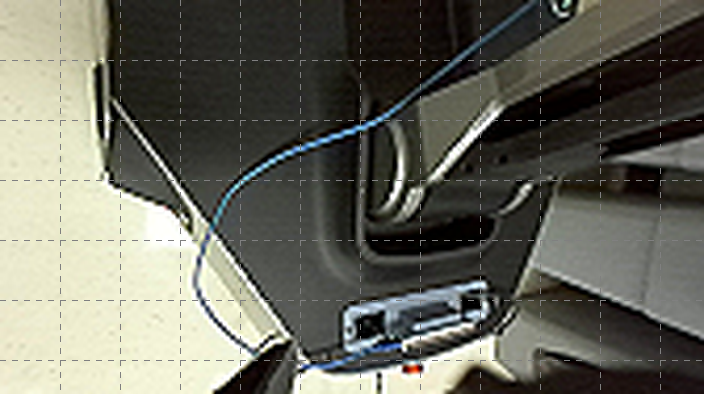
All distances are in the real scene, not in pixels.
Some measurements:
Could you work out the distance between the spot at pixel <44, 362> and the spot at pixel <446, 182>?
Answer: approx. 70 cm
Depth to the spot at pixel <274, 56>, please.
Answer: approx. 38 cm
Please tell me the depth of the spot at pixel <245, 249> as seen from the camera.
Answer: approx. 37 cm
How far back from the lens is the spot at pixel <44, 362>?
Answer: approx. 61 cm
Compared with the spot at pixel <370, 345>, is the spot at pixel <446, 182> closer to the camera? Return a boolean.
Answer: true
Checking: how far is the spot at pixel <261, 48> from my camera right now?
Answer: approx. 38 cm
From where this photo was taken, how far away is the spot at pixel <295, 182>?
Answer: approx. 39 cm
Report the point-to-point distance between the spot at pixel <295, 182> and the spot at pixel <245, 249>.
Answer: approx. 8 cm
